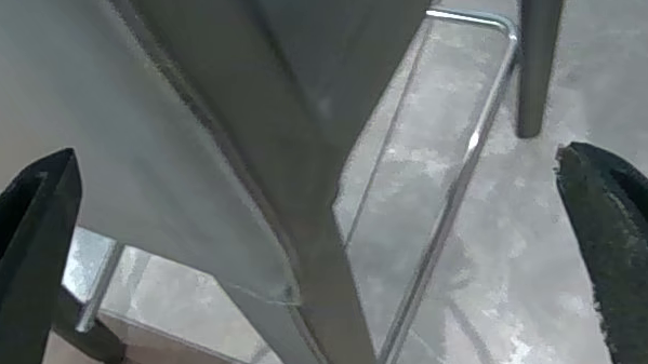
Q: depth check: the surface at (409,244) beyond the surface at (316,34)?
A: Yes.
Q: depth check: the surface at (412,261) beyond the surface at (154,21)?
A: Yes.
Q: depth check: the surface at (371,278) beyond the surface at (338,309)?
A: Yes.
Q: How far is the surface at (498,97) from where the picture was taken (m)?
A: The surface at (498,97) sits about 0.85 metres away.
